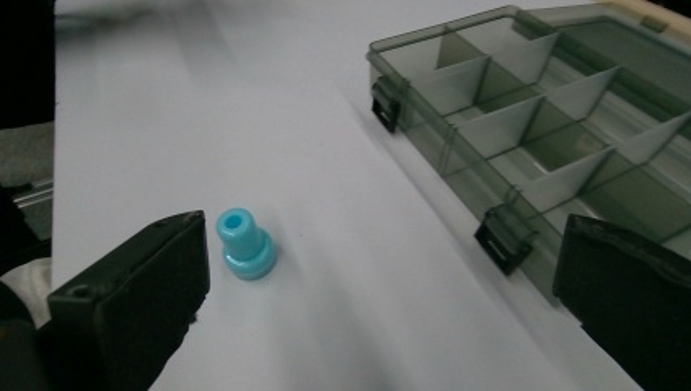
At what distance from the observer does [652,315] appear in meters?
0.06

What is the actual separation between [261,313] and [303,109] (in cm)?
15.5

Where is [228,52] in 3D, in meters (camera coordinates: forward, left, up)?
(0.322, 0.105, 0.131)

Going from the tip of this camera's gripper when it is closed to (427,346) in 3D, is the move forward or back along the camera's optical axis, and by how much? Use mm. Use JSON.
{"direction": "forward", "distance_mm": 51}

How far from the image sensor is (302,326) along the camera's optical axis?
171mm

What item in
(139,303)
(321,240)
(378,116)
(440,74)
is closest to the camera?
(139,303)

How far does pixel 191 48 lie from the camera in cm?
33.0

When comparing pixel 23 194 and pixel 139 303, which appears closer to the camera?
pixel 139 303

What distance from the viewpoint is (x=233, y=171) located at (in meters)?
0.23

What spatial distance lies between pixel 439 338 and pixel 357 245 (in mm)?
63

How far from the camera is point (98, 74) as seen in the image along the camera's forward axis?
310mm

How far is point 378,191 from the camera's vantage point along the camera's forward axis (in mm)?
219

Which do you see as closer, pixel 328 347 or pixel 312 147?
pixel 328 347

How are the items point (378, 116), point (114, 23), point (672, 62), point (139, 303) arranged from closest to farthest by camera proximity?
1. point (139, 303)
2. point (378, 116)
3. point (672, 62)
4. point (114, 23)

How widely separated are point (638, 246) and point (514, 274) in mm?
124

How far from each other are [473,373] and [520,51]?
0.21m

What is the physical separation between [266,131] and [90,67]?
19.6 cm

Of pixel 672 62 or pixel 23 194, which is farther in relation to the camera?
pixel 23 194

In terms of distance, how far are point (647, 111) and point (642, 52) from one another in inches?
4.55

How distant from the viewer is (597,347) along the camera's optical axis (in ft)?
0.52

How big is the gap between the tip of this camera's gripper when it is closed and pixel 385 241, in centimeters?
8.8

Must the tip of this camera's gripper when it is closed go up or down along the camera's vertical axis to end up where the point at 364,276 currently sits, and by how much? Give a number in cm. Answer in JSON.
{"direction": "down", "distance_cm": 3.4}

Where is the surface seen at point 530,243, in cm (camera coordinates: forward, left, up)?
(16.1, -8.5, -2.1)

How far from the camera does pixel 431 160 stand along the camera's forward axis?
0.738ft

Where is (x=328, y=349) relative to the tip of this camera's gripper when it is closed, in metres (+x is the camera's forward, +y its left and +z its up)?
(0.052, 0.016, -0.063)

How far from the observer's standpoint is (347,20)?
0.35 meters

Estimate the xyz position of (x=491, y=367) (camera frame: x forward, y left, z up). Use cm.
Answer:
(15.7, -6.6, -7.6)
